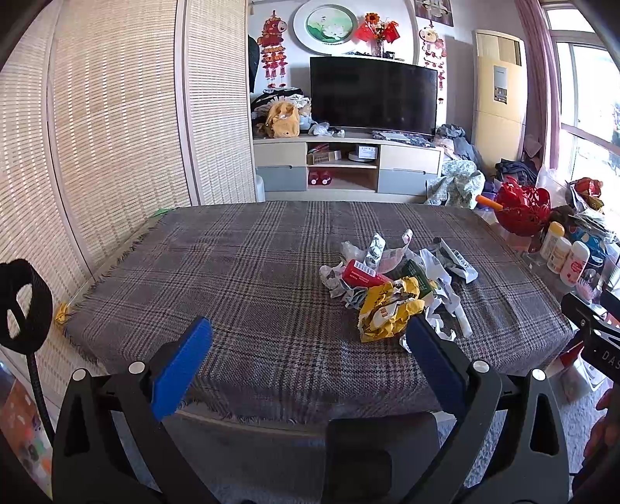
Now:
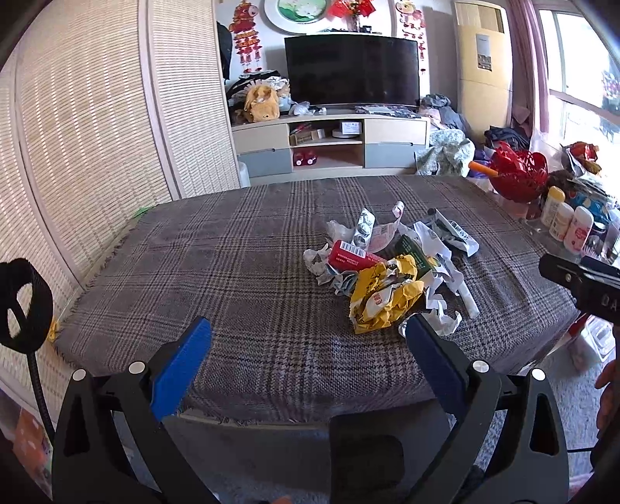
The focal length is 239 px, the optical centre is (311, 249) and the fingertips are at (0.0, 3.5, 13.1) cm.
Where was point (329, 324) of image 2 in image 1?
[339, 332]
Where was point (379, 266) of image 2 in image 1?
[387, 285]
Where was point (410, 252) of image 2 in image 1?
[415, 275]
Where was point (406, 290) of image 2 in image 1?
[408, 306]
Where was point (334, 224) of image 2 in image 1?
[348, 245]
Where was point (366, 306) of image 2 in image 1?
[373, 318]
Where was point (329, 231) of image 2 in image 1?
[343, 251]
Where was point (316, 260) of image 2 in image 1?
[330, 276]
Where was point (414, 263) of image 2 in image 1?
[417, 284]
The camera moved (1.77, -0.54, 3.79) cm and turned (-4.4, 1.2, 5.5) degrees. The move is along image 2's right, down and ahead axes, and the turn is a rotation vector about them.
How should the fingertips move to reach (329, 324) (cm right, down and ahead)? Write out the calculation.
In image 1: (339, 332)
Lens distortion: too large to triangulate
Depth by eye: about 26.5 cm
Right of the camera: about 2.2 cm
Down from the camera: about 8.6 cm
From the fingertips = (right, down, depth) - fingertips = (2.2, 8.6, 26.5) - (0.0, 3.5, 13.1) = (2.2, 5.1, 13.4) cm
Would the fingertips close on that exact spot? no
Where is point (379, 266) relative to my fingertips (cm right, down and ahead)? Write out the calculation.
In image 1: (387, 285)
Lens distortion: small
Corrected for the turn = (387, 285) rotated by (4.4, -1.2, -5.5) degrees = (383, 259)
Shift in y = 259 - 266 = -7 px, too small to triangulate
Depth by eye: about 25.3 cm
Right of the camera: about 7.5 cm
Down from the camera: about 1.8 cm
From the fingertips = (right, down, depth) - fingertips = (7.5, 1.8, 25.3) - (0.0, 3.5, 13.1) = (7.5, -1.7, 12.2) cm
Would the fingertips close on that exact spot? no
